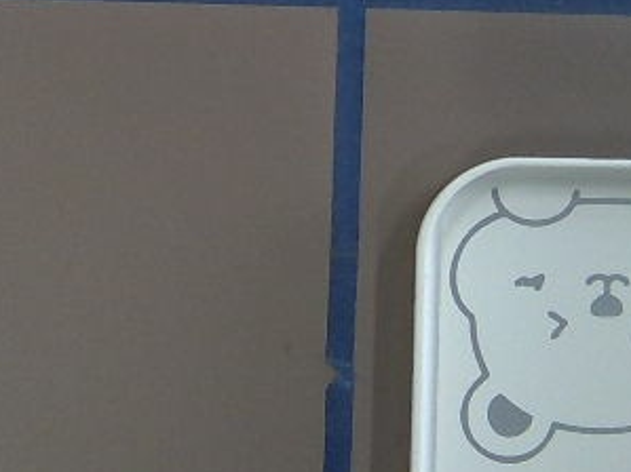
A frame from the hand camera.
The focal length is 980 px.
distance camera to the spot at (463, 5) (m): 0.356
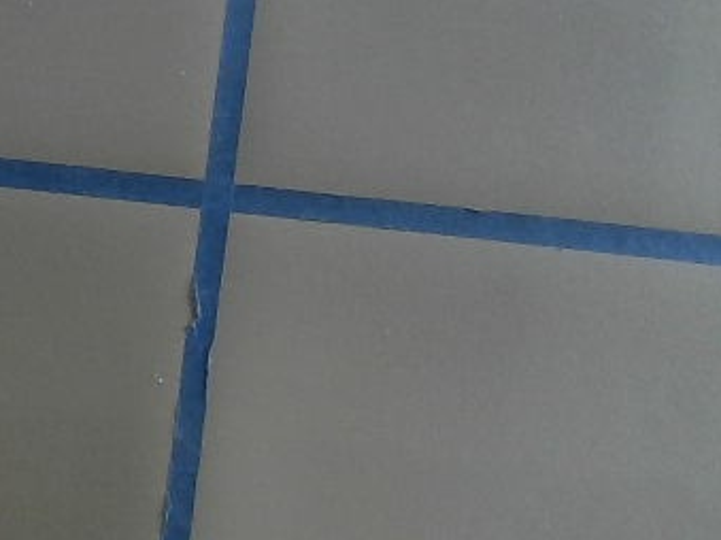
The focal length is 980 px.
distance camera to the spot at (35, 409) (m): 0.334
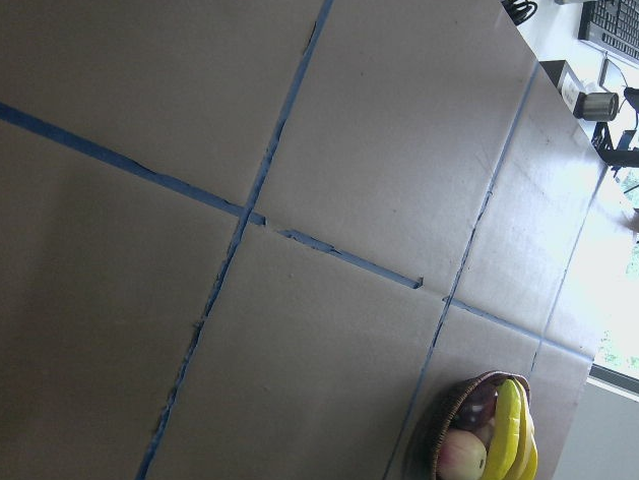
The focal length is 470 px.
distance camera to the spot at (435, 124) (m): 0.601
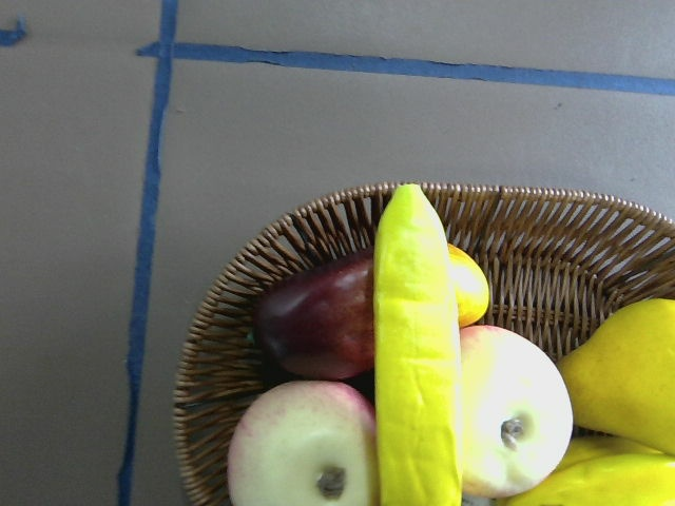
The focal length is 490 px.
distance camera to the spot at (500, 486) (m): 0.212
